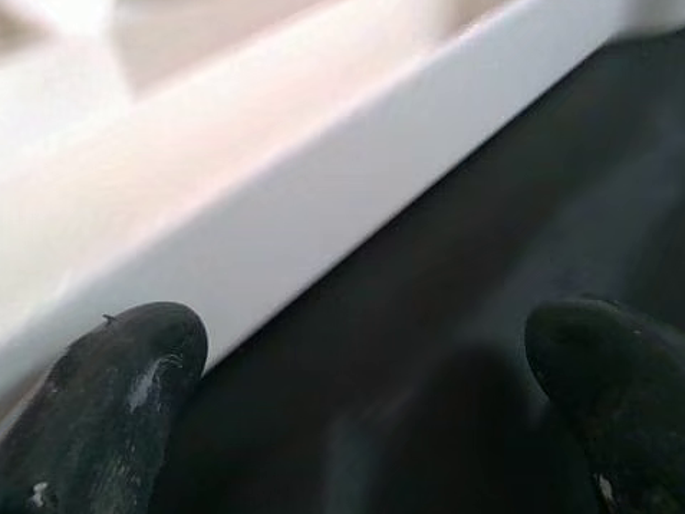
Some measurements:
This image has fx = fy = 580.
**Give me the difference in range between the point at (x=575, y=52) and the point at (x=263, y=293), the first being farther. Measure in cm. Digits only.**
6.0

**How far from the camera would you say the point at (x=486, y=191) is? Measure in cm. Digits only.**
15.1

**Depth reading at the point at (x=560, y=366)? Measure in cm. Digits only.**
9.0

**Need depth of the point at (x=249, y=309) from the camera. Measure in cm. Digits only.**
11.4

